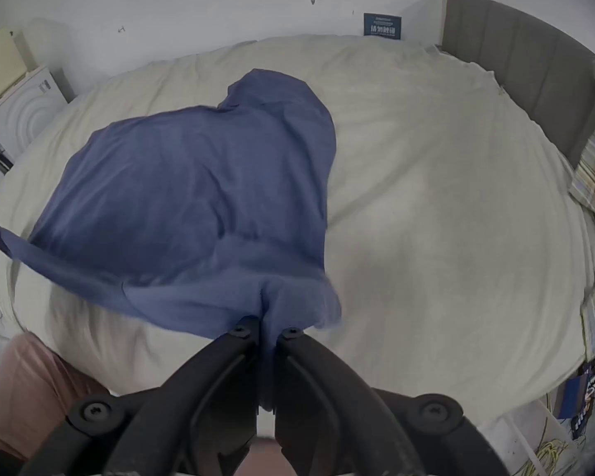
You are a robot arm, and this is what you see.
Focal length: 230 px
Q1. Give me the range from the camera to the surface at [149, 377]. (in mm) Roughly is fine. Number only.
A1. 195

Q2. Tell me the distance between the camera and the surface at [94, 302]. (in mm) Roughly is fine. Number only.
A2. 219

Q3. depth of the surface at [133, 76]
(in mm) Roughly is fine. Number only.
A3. 699

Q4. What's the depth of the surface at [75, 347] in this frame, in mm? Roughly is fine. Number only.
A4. 198

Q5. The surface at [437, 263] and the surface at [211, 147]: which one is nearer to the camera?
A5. surface at [437, 263]

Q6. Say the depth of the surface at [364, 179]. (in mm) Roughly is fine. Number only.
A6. 303

